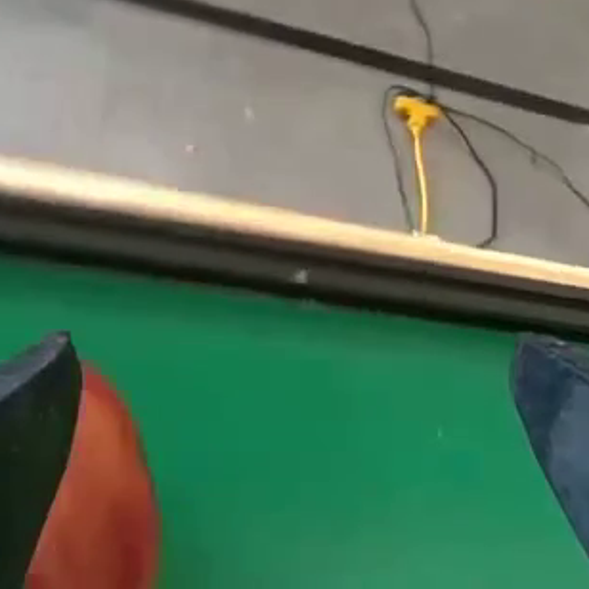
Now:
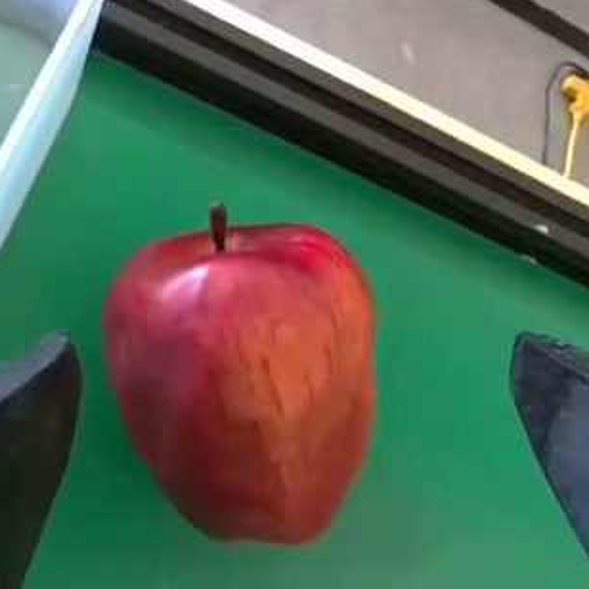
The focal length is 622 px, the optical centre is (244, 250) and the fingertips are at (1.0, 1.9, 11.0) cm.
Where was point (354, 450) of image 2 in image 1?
[141, 544]
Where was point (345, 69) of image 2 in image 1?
[87, 190]
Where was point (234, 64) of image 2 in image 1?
out of view
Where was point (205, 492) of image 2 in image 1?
out of view
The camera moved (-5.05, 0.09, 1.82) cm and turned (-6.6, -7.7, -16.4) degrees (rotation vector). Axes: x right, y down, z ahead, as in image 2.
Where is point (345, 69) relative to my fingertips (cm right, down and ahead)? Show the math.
Same point in image 1: (87, 190)
Lens distortion: small
Without the rotation = (87, 190) rotated by (6.6, 7.7, 16.4) degrees = (203, 89)
Parallax in x = 203 - 345 = -142 px
Pixels from centre = 203 - 244 = -41 px
Depth = (focal length * move right - pixels from centre * move ahead) / parallax = (622 * (-5.05) - (-41) * 1.82) / (-142) = (-3141.1 - (-74.62)) / (-142) = -3066.48 / (-142) = 21.6 cm
Right of the camera = (x - centre x) * depth / focal length = (345 - 244) * 21.6 / 622 = 3.5 cm
Down from the camera = (y - centre y) * depth / focal length = (69 - 250) * 21.6 / 622 = -6.3 cm
From the fingertips = (right, down, depth) - fingertips = (3.5, -6.3, 21.6) - (1.0, 1.9, 11.0) = (2.5, -8.2, 10.6) cm
Would the fingertips close on that exact spot? no
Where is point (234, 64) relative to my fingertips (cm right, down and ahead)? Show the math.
Same point in image 1: out of view, so can't triangulate
Estimated depth: about 20.2 cm
Right of the camera = (x - centre x) * depth / focal length = (234 - 244) * 20.2 / 622 = -0.3 cm
Down from the camera = (y - centre y) * depth / focal length = (64 - 250) * 20.2 / 622 = -6.0 cm
From the fingertips = (right, down, depth) - fingertips = (-0.3, -6.0, 20.2) - (1.0, 1.9, 11.0) = (-1.3, -7.9, 9.2) cm
Would the fingertips close on that exact spot? no
